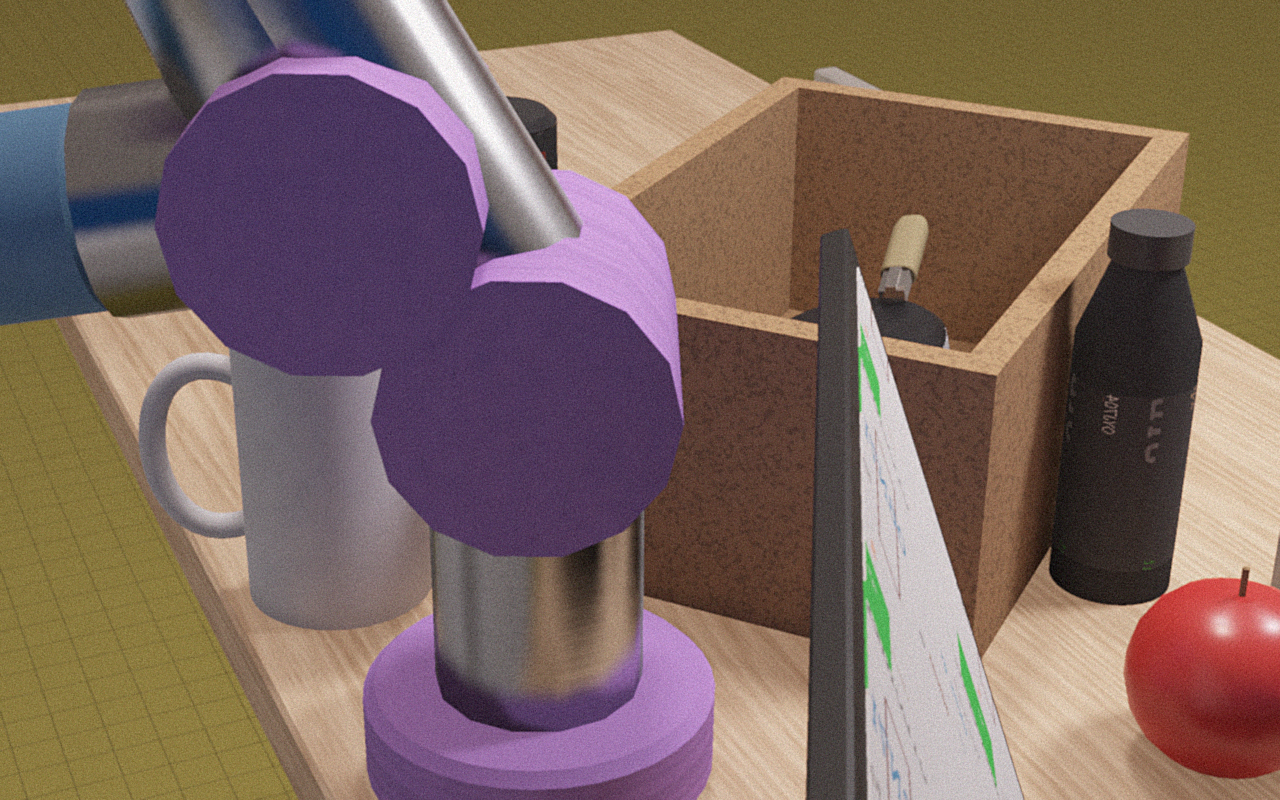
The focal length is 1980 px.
In terms of distance to the camera, between the mug near (300,494) and the plug near (902,258) the larger belongs to the plug.
Of the point at (485,566) and the bottle near (1129,416), the camera is farther from the bottle near (1129,416).
Comparing how far the point at (983,271) and the point at (629,258) are from the camera, the nearer is the point at (629,258).
Along the camera's viewing axis, the point at (526,140) is 57.2 centimeters out.
In terms of distance to the camera, between the point at (869,726) and the point at (1263,231) the larger belongs to the point at (1263,231).
